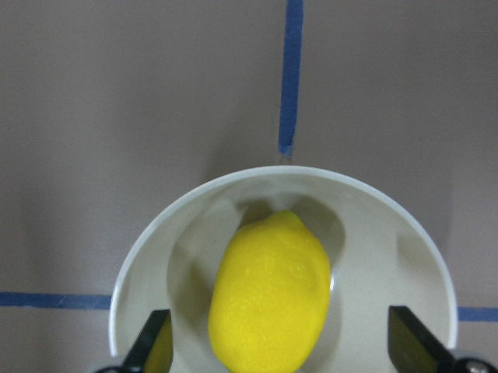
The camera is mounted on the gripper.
Q: How much reach is still needed along the approach axis to get level with the bowl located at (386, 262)? Roughly is fine.
A: 4 centimeters
Q: State the lateral offset of the bowl with respect to the gripper tips. Roughly is fine.
A: right: 6 centimeters
Q: to get to the lemon, which way does the gripper go and how far on each axis
Roughly is fine.
A: left: 0 centimeters / up: 1 centimeter / forward: 1 centimeter
